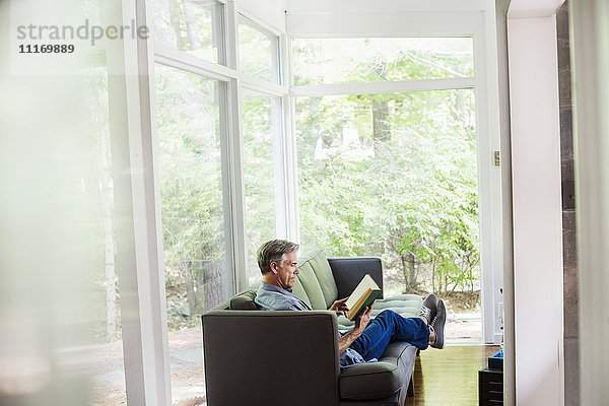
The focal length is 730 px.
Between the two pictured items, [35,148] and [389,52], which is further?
[389,52]

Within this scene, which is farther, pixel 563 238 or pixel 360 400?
pixel 360 400

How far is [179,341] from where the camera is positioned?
13.1 ft

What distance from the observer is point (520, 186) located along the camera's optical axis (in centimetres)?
335

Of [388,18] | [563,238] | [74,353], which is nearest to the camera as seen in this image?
[563,238]

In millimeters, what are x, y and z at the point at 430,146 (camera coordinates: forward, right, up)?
(6281, 1086, 484)

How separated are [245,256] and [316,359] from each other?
145 cm

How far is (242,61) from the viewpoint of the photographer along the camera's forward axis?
5.09 metres

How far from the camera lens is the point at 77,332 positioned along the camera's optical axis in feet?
10.7

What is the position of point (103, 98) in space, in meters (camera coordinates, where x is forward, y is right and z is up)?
(3.31, -0.91, 0.47)

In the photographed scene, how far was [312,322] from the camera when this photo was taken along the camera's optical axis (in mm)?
3621

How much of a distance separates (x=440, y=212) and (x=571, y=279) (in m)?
3.74

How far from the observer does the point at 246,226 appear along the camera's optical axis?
5016 millimetres

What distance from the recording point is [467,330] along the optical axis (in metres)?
6.29

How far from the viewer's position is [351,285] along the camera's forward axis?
19.2 feet

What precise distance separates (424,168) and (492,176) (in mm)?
580

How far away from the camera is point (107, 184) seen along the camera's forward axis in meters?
3.32

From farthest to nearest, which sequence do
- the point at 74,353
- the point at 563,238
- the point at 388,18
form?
the point at 388,18
the point at 74,353
the point at 563,238

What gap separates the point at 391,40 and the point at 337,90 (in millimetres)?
625

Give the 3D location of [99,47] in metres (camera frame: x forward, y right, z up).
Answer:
(3.29, -0.92, 0.70)

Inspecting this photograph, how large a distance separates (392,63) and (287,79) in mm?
903

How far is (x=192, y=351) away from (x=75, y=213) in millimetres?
1296

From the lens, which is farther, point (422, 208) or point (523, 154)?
point (422, 208)
